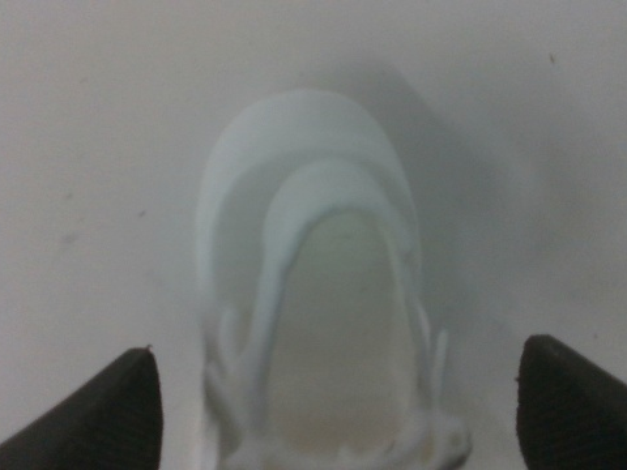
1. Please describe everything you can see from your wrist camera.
A whitish, partly see-through object with a rounded end is in the middle of the view, resting on or in front of a plain pale grey surface. Two dark gripper fingers show at the lower left and lower right. The picture is blurry, and a few small dark specks are visible on the surface.
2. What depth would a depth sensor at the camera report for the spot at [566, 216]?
14.6 centimeters
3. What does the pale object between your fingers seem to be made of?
It looks like translucent plastic, though the blur makes it hard to be certain.
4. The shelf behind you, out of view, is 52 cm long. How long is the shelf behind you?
52 cm
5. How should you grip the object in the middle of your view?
Gently, by its two sides
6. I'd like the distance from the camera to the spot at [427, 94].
13.5 centimeters
